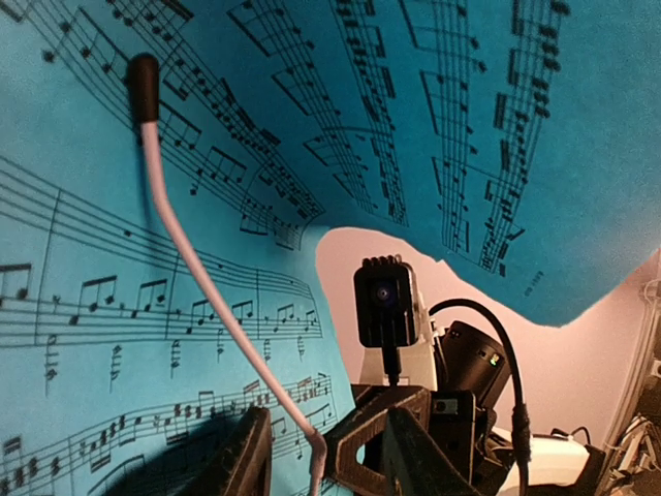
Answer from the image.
> Guess how far pixel x=600, y=431 is from the lens.
[A] 0.519 meters [B] 0.244 meters [C] 0.114 meters [D] 0.054 meters
[A] 0.519 meters
> Work out how far pixel x=418, y=408 is from the camera's viewpoint.
[A] 0.076 meters [B] 0.160 meters
[B] 0.160 meters
> Less than 0.2 meters from the camera: is that where pixel x=362, y=423 is?
[A] No [B] Yes
[B] Yes
> Looking at this photo, is pixel x=447, y=454 farther from the camera than pixel x=127, y=97?
[A] Yes [B] No
[A] Yes
